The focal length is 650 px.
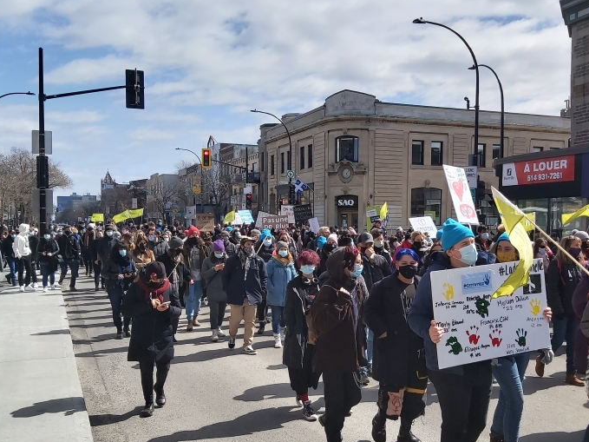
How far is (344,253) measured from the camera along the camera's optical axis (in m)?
5.63

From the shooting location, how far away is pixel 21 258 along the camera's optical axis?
18680 mm

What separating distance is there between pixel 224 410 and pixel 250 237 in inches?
189

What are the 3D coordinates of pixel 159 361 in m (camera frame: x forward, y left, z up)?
(6.96, 1.44, -1.50)

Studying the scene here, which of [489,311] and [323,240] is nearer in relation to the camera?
[489,311]

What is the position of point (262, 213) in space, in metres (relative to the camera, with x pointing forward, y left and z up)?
(20.10, 0.98, 0.23)

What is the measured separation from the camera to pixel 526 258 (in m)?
3.87

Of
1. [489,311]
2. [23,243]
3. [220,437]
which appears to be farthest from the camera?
[23,243]

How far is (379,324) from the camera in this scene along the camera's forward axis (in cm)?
544

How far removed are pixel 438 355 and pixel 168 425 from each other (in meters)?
3.39

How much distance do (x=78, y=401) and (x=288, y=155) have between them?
4899cm

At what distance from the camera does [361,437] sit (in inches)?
242

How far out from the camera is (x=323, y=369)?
5.54 m

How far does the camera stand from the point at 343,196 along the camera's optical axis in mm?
47615

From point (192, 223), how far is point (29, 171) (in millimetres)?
31426

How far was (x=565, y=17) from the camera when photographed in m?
27.8

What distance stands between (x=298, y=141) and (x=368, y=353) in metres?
45.7

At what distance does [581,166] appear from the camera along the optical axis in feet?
83.5

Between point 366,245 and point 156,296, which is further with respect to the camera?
point 366,245

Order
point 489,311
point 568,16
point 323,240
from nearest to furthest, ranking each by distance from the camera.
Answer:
point 489,311 → point 323,240 → point 568,16

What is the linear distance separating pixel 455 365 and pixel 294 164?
50.9 meters

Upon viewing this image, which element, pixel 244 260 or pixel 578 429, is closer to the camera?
pixel 578 429

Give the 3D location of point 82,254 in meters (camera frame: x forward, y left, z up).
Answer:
(24.06, 7.68, -1.25)
